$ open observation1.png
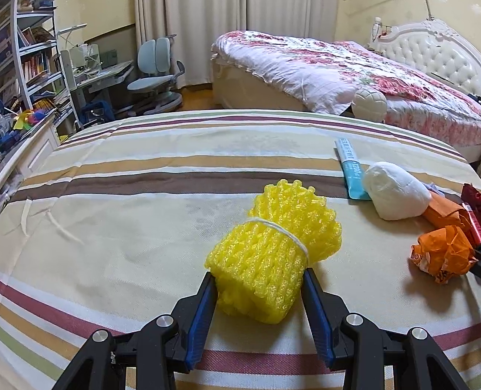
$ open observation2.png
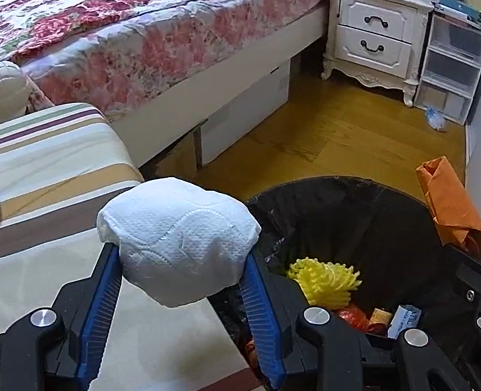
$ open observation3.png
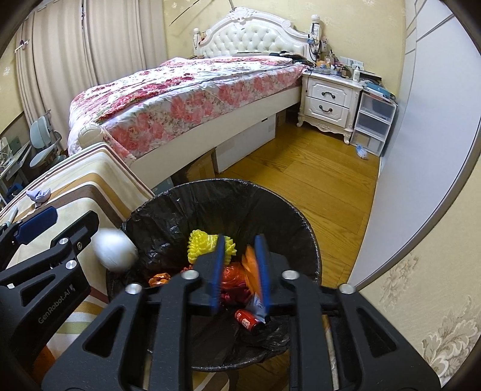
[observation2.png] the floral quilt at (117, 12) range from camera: 64.7 cm
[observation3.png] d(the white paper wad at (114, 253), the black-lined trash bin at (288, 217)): 22.8 cm
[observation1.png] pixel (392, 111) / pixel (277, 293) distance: 65.8 cm
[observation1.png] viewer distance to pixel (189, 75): 242.3 cm
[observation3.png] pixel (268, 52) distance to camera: 160.3 cm
